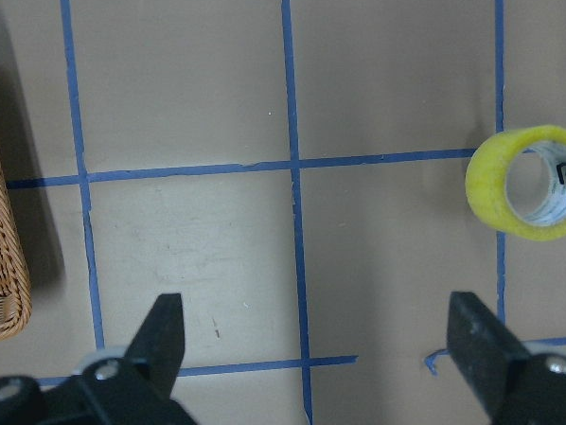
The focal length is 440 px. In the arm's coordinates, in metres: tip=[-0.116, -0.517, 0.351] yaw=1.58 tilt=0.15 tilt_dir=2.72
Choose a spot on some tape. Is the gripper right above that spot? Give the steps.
Tape: at (554, 219)
Spot straight below the gripper: (282, 207)
Gap right in the image: about 0.280 m
Gap up in the image: about -0.013 m
Image right, in the arm's axes = (cos(yaw), sin(yaw)) = (cos(1.58), sin(1.58)) = (-0.009, 1.000)
Image up, in the arm's axes = (-sin(yaw), cos(yaw)) = (-1.000, -0.009)
Move = gap right * image right + gap up * image up = 0.280 * (-0.009, 1.000) + (-0.013) * (-1.000, -0.009) = (0.010, 0.280) m
Target = tip + move = (-0.116, -0.517) + (0.010, 0.280) = (-0.106, -0.237) m
Distance to move = sqrt(0.010^2 + 0.280^2) = 0.280 m
Lined up (within 0.02 m)? 0.280 >= 0.02, so no
